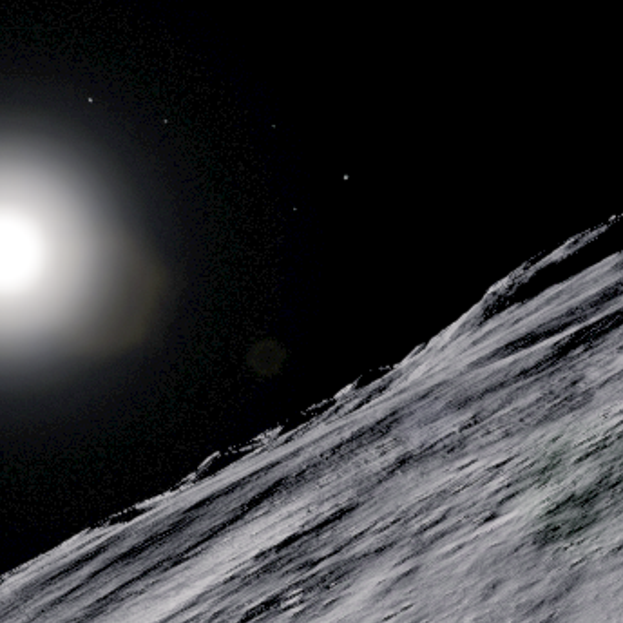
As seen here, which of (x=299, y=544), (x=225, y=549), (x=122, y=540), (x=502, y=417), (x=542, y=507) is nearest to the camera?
(x=542, y=507)

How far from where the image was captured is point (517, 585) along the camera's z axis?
473 inches

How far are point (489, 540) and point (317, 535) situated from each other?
549 inches

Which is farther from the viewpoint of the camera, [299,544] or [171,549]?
[171,549]

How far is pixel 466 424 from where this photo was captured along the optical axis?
3563 centimetres

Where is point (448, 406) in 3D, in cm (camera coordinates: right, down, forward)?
(1103, 796, 4542)

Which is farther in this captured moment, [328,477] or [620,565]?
[328,477]

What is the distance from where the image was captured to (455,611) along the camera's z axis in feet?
40.2

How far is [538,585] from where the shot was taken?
1151cm

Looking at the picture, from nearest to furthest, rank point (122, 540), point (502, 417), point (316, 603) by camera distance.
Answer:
point (316, 603)
point (502, 417)
point (122, 540)

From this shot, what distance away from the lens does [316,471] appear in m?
48.2

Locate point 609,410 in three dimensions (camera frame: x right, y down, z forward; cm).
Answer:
(1212, 415, 2265)

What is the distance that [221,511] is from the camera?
174ft

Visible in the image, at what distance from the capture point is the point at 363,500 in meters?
30.1

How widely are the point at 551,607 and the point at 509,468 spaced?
39.8 feet

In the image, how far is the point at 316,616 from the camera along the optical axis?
54.5 ft

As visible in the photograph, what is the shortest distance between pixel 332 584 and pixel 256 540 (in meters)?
16.8

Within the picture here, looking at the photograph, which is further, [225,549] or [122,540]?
[122,540]

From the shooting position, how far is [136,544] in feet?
194

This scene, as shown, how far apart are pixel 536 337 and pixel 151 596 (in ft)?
190

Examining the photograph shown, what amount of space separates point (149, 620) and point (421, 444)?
19119 millimetres

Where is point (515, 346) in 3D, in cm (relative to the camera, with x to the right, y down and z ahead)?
(2673, 519, 7461)

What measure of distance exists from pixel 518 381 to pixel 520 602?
1266 inches
